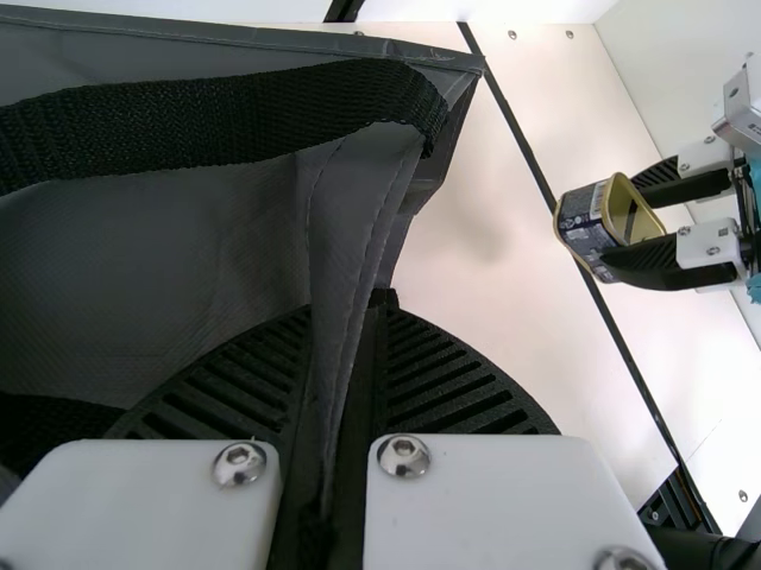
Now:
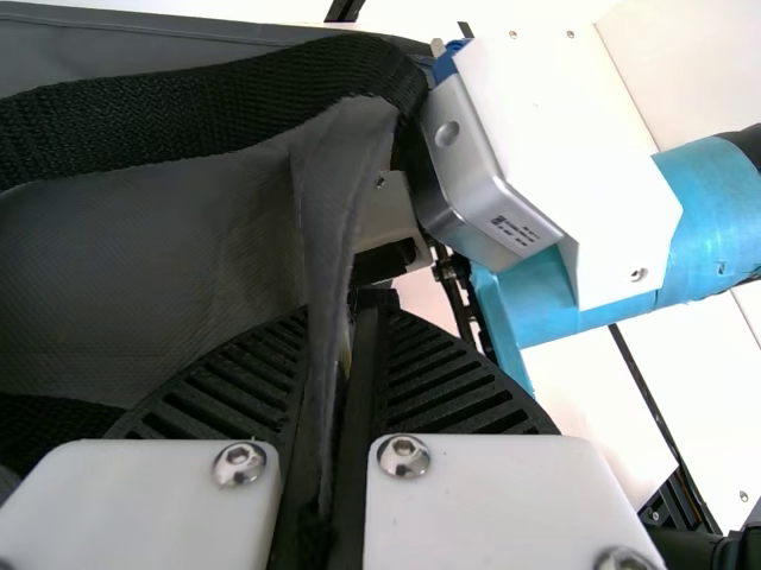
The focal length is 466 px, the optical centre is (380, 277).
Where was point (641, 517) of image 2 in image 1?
[641, 517]
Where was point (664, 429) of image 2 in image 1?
[663, 429]
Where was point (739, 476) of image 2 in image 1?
[739, 476]
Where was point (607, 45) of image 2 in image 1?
[606, 46]
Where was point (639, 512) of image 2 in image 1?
[638, 512]
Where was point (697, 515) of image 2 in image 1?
[696, 515]
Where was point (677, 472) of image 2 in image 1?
[676, 471]
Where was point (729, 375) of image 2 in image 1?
[728, 375]
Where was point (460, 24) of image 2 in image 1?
[459, 24]
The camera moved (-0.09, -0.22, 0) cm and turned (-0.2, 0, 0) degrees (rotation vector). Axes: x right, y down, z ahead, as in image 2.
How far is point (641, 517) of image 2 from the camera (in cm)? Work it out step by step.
Same point in image 1: (641, 517)
Lens distortion: small
Without the rotation = (641, 517) rotated by (0.2, 0, 0) degrees = (641, 515)
Parallax in y = 515 - 517 = -2 px, too small to triangulate
Depth ≈ 47.5 cm
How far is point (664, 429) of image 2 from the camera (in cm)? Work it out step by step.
Same point in image 1: (663, 429)
Lens distortion: small
Without the rotation = (663, 429) rotated by (0.2, 0, 0) degrees = (663, 427)
Parallax in y = 427 - 429 = -2 px, too small to triangulate
Depth ≈ 53.5 cm
